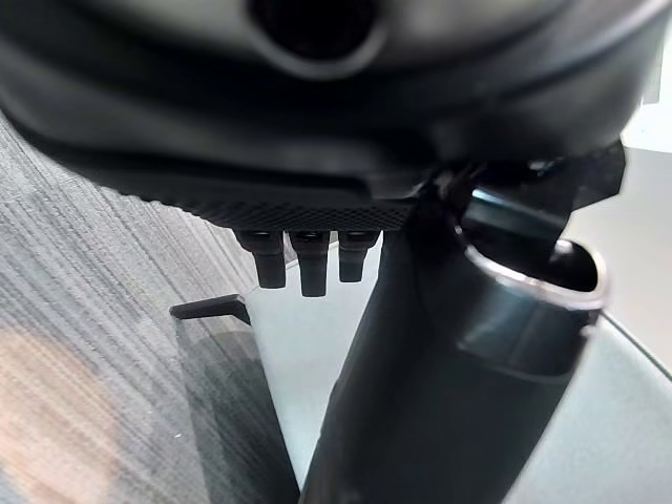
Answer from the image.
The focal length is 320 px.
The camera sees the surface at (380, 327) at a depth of 7cm.
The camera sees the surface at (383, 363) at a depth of 7cm.
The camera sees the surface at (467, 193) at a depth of 6cm.
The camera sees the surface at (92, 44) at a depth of 4cm.
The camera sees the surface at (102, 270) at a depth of 48cm.
